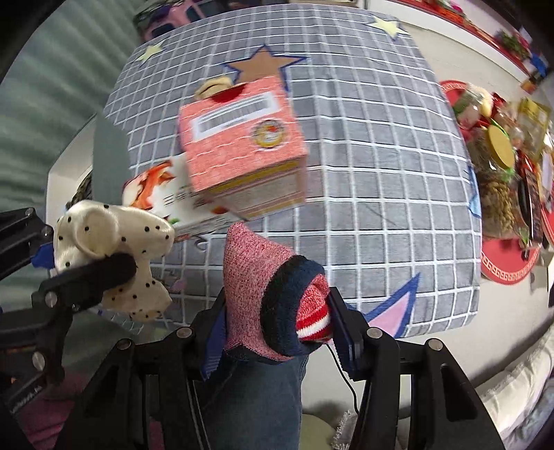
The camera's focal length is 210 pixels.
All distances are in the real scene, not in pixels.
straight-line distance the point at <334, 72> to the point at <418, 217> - 268 mm
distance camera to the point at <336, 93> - 269 mm
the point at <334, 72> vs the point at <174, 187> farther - the point at <334, 72>
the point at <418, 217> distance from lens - 242 mm
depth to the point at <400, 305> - 230 mm
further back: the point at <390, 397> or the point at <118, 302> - the point at <118, 302>
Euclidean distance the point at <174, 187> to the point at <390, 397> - 249 mm
